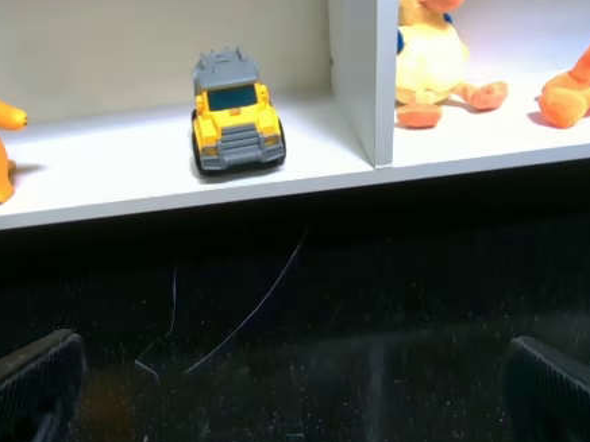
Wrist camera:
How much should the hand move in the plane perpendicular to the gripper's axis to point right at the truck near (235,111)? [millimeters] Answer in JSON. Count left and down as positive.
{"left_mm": 35, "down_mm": -16}

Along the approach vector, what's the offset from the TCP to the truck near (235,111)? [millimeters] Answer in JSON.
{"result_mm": 221}

